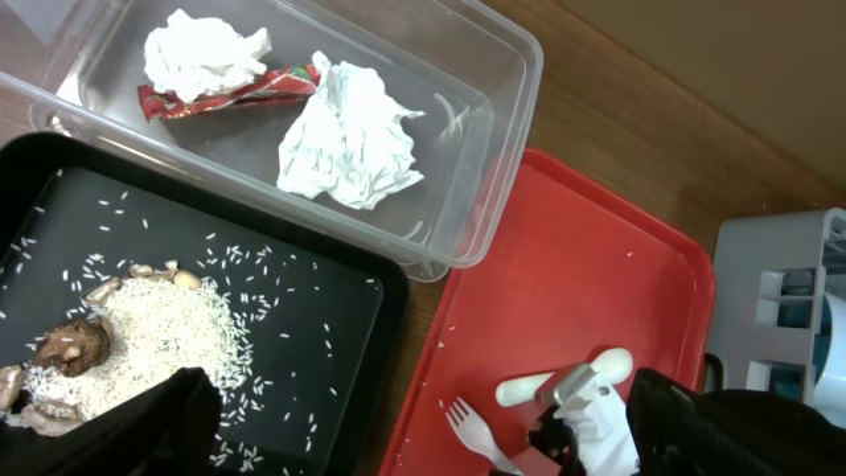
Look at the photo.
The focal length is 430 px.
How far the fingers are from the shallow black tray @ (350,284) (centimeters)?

26 cm

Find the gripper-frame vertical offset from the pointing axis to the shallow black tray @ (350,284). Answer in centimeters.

down by 11 cm

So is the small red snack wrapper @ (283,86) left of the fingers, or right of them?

left

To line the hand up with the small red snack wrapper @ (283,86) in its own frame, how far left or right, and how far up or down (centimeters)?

left by 11 cm / up by 3 cm

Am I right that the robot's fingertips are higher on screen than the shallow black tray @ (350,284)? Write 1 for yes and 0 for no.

0

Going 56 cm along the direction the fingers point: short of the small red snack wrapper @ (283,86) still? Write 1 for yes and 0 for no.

0

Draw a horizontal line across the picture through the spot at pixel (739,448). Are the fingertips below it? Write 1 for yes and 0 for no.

0

